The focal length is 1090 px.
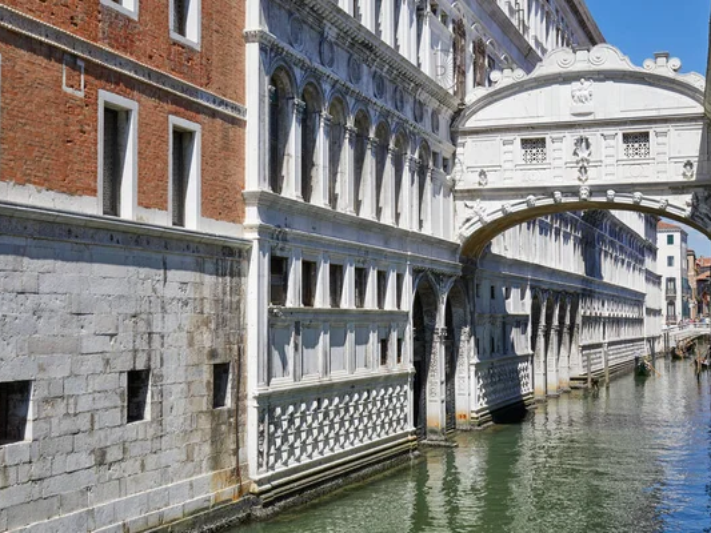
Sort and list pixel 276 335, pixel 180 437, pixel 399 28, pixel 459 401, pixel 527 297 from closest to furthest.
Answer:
pixel 180 437, pixel 276 335, pixel 399 28, pixel 459 401, pixel 527 297

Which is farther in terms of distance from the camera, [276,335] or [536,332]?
[536,332]

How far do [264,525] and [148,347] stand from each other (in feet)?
11.4

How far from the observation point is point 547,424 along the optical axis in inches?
1142

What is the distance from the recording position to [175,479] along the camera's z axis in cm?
1338

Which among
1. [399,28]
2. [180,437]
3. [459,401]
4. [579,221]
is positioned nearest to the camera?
[180,437]

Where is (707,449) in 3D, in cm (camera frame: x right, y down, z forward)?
(783, 408, 2425)

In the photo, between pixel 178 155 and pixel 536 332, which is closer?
pixel 178 155

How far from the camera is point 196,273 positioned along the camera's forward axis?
14.0 metres

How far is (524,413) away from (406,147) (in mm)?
12276

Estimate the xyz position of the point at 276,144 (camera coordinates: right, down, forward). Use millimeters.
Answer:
(-1188, -1843, 16548)

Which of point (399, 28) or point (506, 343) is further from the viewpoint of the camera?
point (506, 343)

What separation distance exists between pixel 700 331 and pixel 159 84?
64337 millimetres

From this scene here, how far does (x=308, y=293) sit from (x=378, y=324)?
9.92 ft

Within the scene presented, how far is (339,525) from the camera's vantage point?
1522 cm

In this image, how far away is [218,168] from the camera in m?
14.8

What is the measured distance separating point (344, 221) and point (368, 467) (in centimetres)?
436

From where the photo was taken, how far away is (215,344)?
14431 millimetres

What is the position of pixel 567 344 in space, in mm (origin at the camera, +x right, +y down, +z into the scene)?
(7919, 2913, 40777)

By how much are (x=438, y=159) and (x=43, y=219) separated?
1406cm

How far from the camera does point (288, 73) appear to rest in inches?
650

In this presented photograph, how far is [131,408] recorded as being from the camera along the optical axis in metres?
12.8

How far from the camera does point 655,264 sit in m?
79.2
